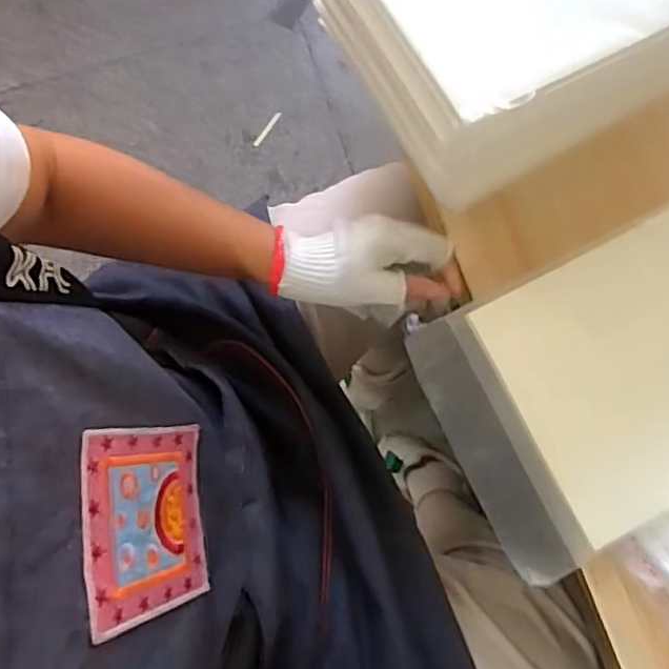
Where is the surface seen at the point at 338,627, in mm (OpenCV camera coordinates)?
(5, 215, 510)

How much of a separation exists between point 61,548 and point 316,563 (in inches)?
11.77

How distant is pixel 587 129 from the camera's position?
0.459 metres

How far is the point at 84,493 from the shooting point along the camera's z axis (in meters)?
0.277

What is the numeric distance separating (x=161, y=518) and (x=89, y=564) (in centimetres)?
4.7

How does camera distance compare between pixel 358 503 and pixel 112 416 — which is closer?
pixel 112 416

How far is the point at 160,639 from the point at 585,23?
39.5 centimetres

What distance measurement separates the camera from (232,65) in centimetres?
145.0

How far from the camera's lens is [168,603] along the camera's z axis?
0.308 metres

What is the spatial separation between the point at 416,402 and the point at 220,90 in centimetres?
89.9

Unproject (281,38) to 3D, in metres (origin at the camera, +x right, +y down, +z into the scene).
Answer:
(-0.134, -0.761, 1.464)

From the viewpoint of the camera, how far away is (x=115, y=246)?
1.495ft

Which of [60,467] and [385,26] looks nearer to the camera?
[60,467]

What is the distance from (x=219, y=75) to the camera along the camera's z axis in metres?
1.445

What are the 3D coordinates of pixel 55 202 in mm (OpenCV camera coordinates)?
(-188, -93, 414)

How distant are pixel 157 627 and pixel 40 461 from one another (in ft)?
0.311

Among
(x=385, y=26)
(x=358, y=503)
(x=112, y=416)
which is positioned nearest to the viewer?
(x=112, y=416)

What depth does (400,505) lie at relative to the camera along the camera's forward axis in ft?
1.801

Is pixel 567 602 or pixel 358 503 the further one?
pixel 567 602

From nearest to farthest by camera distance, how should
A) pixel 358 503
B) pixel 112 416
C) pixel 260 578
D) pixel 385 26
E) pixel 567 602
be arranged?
pixel 112 416
pixel 385 26
pixel 260 578
pixel 358 503
pixel 567 602

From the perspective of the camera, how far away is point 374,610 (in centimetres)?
51.6

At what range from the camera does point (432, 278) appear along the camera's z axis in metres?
0.475

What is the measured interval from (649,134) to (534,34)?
0.207 metres
